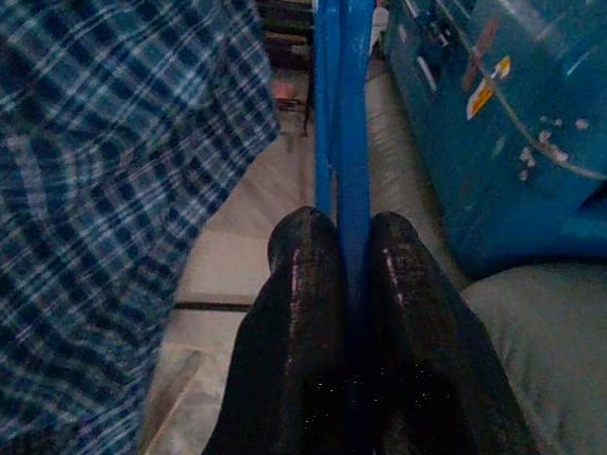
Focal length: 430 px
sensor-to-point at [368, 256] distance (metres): 0.08
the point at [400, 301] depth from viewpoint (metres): 0.06
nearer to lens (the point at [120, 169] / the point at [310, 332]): point at [310, 332]
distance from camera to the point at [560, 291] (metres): 0.31
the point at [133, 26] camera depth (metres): 0.20
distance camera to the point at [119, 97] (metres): 0.20
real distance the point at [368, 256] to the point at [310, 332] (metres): 0.02
